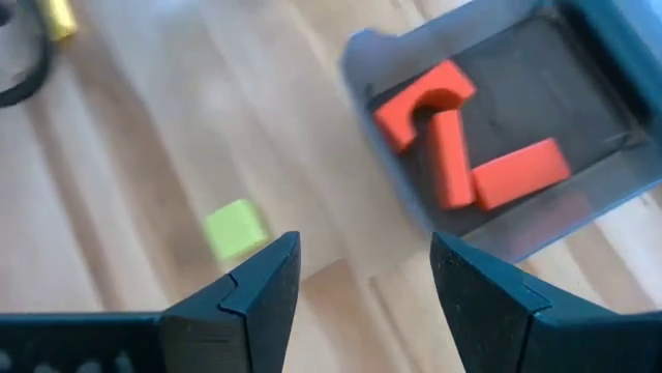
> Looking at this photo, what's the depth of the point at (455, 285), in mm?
The camera is 87 mm from the point at (455, 285).
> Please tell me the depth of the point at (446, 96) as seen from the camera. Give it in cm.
Roughly 22.6 cm.
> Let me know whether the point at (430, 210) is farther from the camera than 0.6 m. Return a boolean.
False
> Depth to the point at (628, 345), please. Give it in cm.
Approximately 4.2 cm.
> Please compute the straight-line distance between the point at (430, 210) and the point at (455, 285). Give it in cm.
roughly 16.2 cm
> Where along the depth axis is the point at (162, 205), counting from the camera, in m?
It's about 0.248 m away.
